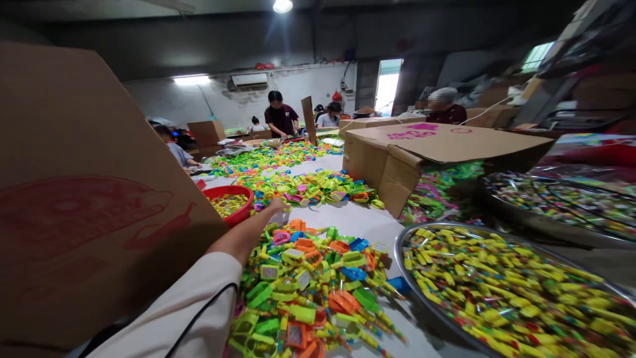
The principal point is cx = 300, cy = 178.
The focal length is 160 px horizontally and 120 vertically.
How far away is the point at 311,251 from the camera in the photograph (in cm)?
39.4

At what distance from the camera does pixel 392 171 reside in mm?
568

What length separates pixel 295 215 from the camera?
27.04 inches

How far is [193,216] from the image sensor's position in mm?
447

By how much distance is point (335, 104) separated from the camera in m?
2.326

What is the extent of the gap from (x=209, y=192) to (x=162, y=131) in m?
0.888

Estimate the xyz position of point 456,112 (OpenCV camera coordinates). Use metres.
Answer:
(1.546, -0.866, 1.536)

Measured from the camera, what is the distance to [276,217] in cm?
68.2

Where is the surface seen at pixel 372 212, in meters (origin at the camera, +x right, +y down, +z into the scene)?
(0.298, 0.187, 0.642)

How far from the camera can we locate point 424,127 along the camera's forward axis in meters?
0.818

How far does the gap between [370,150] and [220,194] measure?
792 millimetres

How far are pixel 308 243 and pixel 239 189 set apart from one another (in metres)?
0.533

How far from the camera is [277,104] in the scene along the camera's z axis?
1.926 m

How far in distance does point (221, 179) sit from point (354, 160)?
97.2 centimetres

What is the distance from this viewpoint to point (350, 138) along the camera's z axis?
2.613ft

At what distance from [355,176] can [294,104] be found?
4.840 metres

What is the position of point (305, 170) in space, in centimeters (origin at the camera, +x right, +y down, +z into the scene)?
(3.4, -8.3, 115.2)
